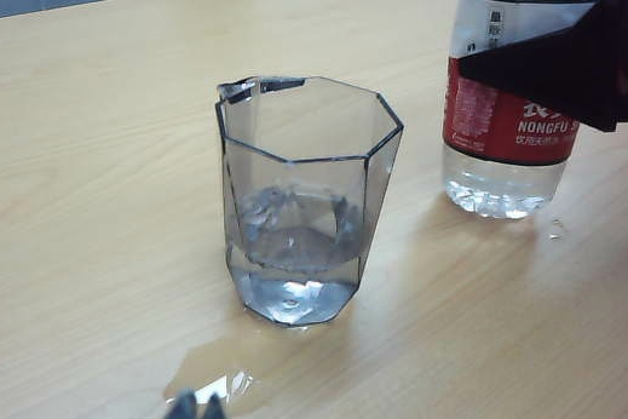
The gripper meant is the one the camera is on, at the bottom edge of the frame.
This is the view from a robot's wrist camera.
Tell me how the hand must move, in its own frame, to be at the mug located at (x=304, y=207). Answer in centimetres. Right by 2.9 centimetres, down by 3.5 centimetres, forward by 13.2 centimetres
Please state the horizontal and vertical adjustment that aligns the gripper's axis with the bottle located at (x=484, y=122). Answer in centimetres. Right by 13.2 centimetres, down by 3.1 centimetres
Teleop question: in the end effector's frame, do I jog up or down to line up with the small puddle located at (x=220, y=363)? Down
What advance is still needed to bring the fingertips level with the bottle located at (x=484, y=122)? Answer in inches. 8.5 inches
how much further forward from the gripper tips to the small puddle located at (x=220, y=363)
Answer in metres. 0.121 metres
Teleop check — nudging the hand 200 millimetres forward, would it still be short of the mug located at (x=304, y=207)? No
